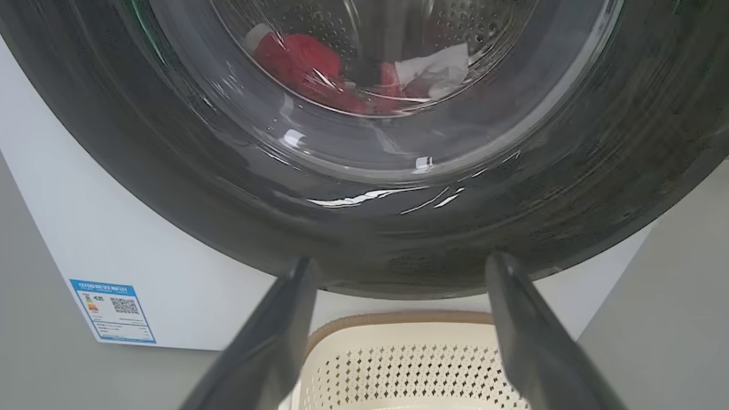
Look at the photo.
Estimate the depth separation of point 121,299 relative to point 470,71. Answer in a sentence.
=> Along the optical axis, point 121,299 lies beyond point 470,71 by 13.5 centimetres.
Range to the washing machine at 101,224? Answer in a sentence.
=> The washing machine at 101,224 has a depth from the camera of 41.9 centimetres.
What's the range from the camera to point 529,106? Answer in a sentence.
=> Seen from the camera, point 529,106 lies at a depth of 31.4 centimetres.
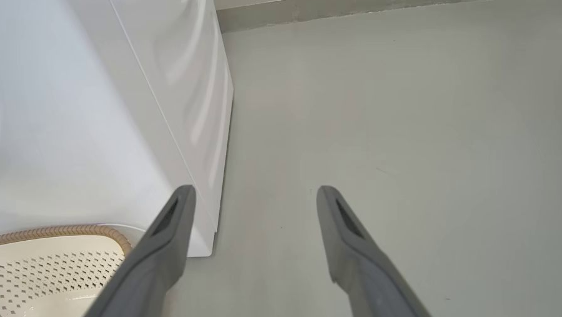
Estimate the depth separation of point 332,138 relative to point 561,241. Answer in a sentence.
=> Along the optical axis, point 332,138 lies beyond point 561,241 by 16.1 centimetres.
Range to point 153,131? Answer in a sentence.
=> Point 153,131 has a depth from the camera of 26.8 centimetres.
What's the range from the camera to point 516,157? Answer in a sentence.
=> Seen from the camera, point 516,157 lies at a depth of 53.0 centimetres.
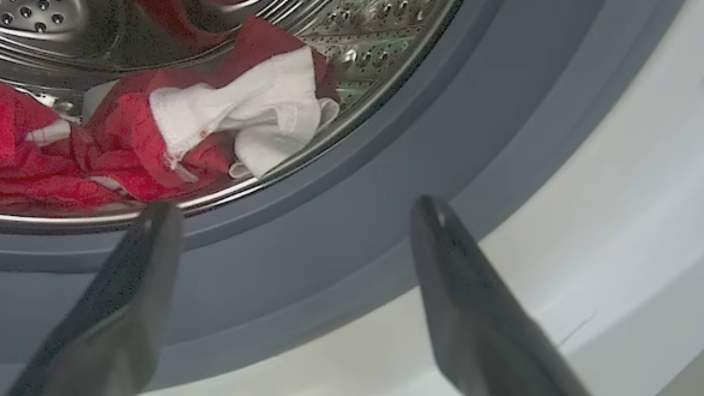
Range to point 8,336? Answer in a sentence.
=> Point 8,336 has a depth from the camera of 22.0 centimetres.
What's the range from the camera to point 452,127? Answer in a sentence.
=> Seen from the camera, point 452,127 lies at a depth of 19.3 centimetres.
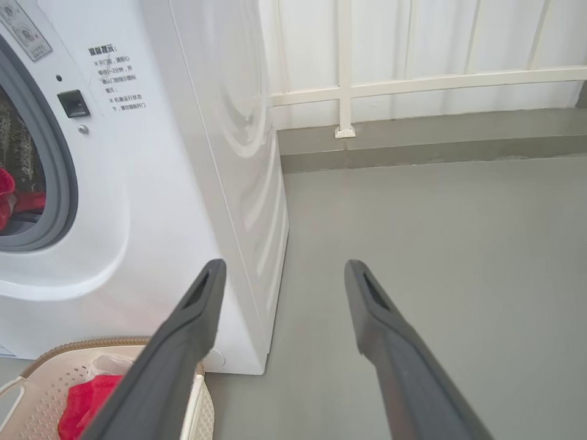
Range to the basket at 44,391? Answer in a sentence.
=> The basket at 44,391 has a depth from the camera of 41.3 centimetres.
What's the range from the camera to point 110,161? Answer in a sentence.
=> Seen from the camera, point 110,161 lies at a depth of 27.1 centimetres.
